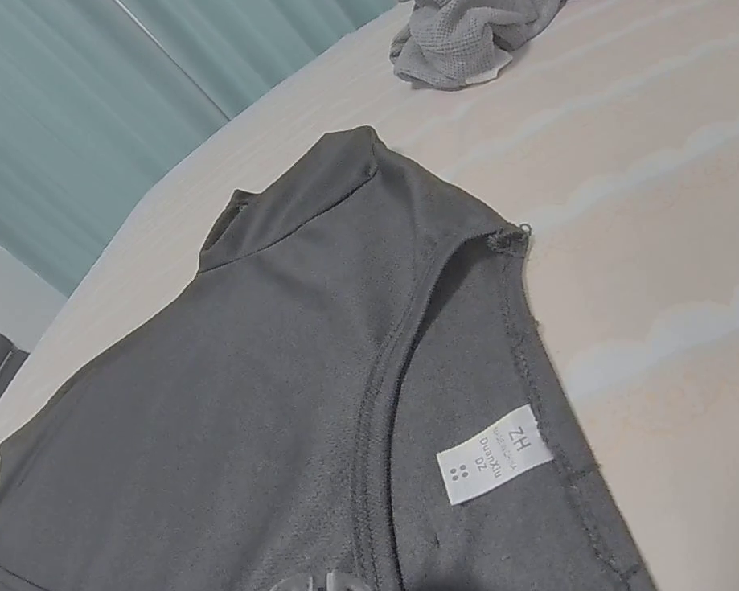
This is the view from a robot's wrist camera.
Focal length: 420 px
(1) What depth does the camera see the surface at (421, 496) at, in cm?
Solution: Approximately 11.0 cm.
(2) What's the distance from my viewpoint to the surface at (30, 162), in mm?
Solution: Approximately 1710 mm.
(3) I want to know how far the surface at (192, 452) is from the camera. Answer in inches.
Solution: Approximately 7.2 in.
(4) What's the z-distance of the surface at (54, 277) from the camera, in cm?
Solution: Approximately 224.3 cm.
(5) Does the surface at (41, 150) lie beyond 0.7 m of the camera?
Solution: Yes.
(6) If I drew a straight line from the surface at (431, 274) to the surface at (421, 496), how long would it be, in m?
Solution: Approximately 0.079 m.
